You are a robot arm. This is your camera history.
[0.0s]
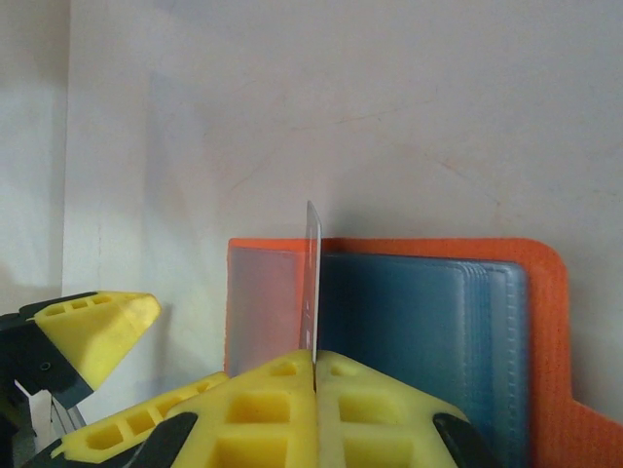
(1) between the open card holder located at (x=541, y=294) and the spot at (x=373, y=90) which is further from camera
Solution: spot at (x=373, y=90)
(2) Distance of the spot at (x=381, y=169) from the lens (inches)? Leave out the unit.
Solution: 4.8
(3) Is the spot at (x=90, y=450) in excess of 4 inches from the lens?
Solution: Yes
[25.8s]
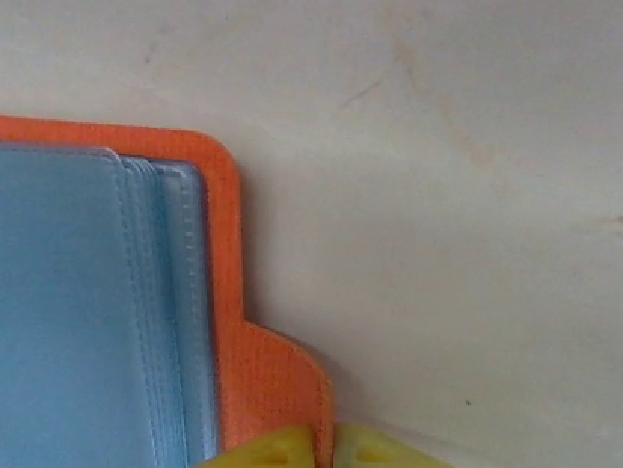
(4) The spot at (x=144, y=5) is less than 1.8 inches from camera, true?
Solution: No
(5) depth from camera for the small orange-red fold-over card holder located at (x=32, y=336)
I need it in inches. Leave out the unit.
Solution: 4.1
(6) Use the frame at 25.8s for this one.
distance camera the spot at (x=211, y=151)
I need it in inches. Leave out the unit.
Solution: 3.6
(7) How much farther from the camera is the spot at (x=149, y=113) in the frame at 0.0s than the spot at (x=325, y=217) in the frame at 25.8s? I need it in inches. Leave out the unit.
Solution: 7.4
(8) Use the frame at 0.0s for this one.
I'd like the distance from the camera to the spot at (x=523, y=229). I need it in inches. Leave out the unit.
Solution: 3.6
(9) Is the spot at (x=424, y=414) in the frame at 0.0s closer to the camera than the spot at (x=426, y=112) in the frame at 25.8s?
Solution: Yes
